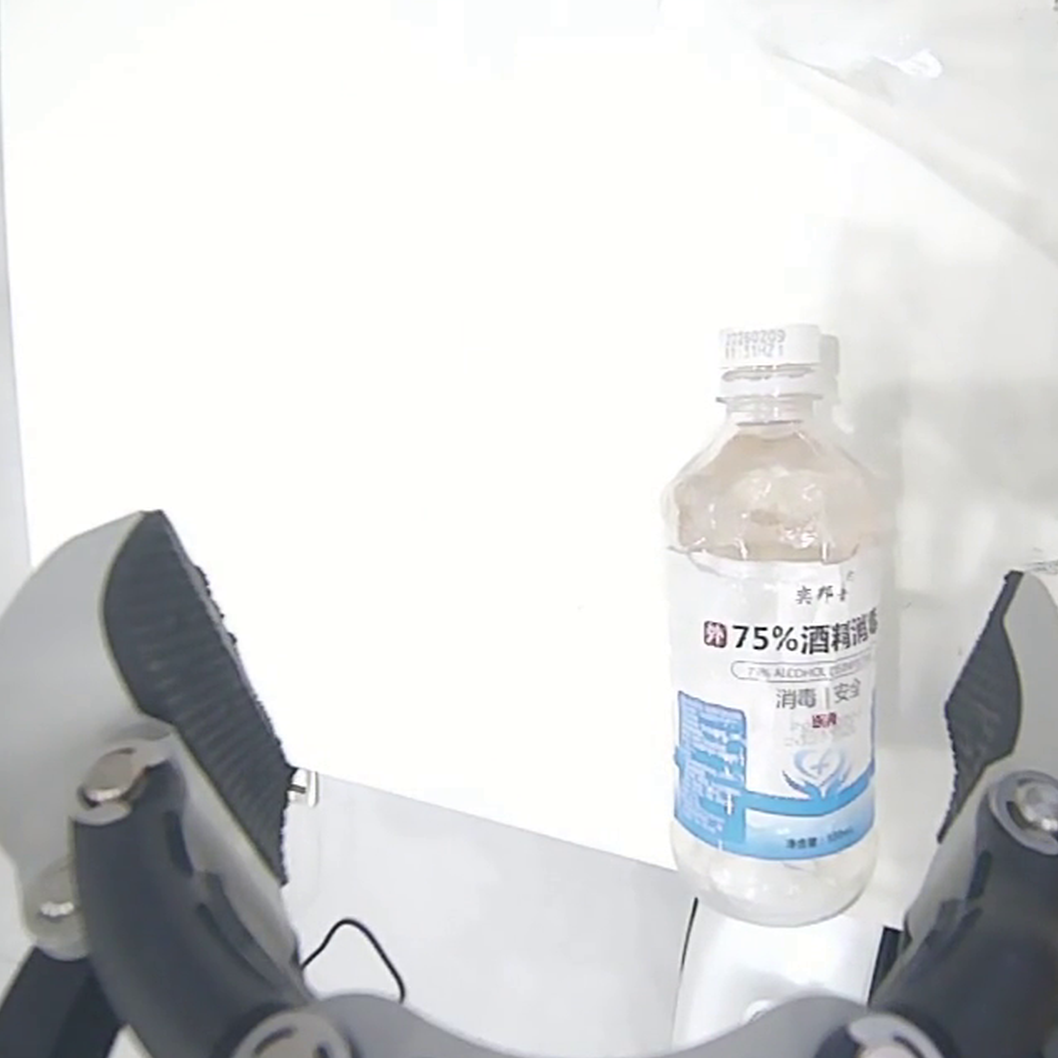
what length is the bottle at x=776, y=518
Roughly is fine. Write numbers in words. Eighteen centimetres
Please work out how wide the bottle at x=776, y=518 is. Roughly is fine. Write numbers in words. Six centimetres
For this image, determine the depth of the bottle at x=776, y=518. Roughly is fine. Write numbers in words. Twenty-two centimetres
